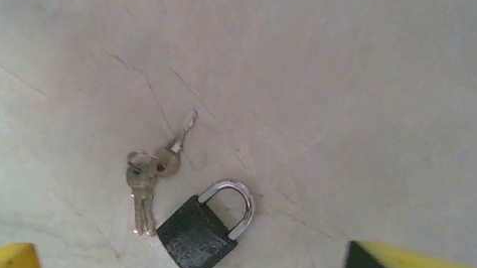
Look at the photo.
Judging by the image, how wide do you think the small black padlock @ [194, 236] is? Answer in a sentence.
The width of the small black padlock @ [194, 236] is 3.1 centimeters.

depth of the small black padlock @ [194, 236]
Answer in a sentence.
The distance from the camera to the small black padlock @ [194, 236] is 19.2 centimeters.

